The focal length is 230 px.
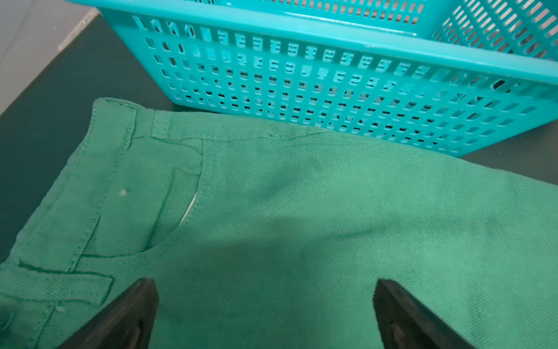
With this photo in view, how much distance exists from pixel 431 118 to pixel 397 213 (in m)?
0.068

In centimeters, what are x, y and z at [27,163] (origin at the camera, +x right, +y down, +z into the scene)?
(-19.3, -0.8, 16.5)

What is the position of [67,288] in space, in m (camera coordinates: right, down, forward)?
(-0.124, 0.063, 0.130)

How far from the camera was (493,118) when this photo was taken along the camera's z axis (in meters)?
0.161

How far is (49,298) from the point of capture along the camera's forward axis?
12.7cm

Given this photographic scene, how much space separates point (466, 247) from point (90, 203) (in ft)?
0.866

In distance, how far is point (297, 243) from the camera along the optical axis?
158 mm

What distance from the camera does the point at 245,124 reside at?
197mm

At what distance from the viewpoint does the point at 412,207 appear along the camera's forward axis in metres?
0.177

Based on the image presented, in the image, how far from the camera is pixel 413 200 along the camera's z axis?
7.10 inches

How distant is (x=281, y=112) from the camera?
191mm

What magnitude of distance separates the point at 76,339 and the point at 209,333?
78mm

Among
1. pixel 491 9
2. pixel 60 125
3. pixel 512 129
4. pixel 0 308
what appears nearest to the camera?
pixel 0 308

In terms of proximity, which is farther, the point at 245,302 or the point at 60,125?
the point at 60,125

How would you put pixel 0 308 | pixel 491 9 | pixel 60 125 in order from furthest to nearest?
pixel 491 9 → pixel 60 125 → pixel 0 308

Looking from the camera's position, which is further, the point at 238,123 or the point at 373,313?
the point at 238,123

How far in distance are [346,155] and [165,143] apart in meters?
0.148

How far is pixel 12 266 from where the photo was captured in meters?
0.132

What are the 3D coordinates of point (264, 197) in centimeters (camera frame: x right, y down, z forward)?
(-1.1, 1.5, 17.1)

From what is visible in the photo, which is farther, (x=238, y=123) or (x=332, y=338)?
(x=238, y=123)

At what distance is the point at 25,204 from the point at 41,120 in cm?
7.7

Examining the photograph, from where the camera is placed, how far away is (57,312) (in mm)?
125

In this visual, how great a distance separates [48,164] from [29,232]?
0.051 metres
